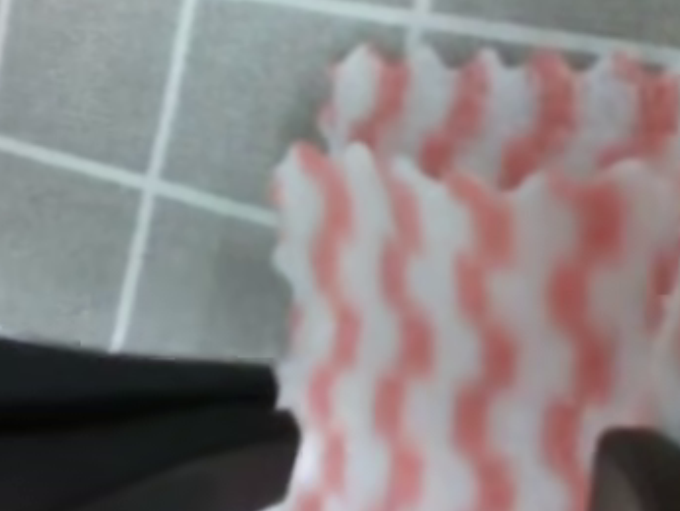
nearer the camera, the point at (572,173) or the point at (150,211) = point at (572,173)
the point at (103,242) / the point at (449,177) distance (cm) = 7.5
straight-line distance the point at (380,114) to the point at (223,56) (cm) = 3.6
